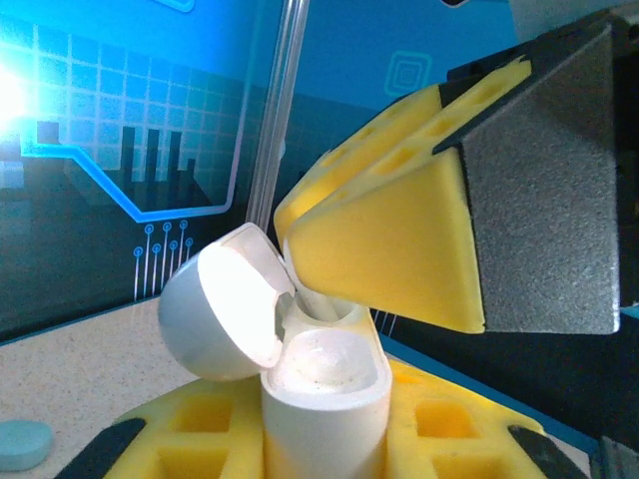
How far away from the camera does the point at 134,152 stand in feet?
1.971

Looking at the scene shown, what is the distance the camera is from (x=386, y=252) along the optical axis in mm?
72

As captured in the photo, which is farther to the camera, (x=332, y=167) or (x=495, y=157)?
(x=332, y=167)

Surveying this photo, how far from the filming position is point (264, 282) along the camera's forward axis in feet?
0.251

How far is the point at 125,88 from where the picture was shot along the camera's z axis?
0.556 metres

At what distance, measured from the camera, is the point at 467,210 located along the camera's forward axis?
6.4cm

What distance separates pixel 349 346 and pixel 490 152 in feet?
0.130

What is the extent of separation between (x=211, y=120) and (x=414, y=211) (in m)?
0.701

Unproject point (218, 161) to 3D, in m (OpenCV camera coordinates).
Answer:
(-0.196, -0.150, 0.750)

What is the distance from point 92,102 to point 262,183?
1.230 feet

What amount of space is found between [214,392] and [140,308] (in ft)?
2.178

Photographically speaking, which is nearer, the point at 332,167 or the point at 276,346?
the point at 276,346

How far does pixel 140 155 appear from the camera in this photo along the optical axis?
610 mm

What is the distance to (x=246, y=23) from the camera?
0.692m

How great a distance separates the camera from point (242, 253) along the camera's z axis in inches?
3.02

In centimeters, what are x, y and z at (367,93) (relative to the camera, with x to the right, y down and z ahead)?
(8.9, -26.9, 71.5)

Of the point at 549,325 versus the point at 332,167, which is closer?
the point at 549,325
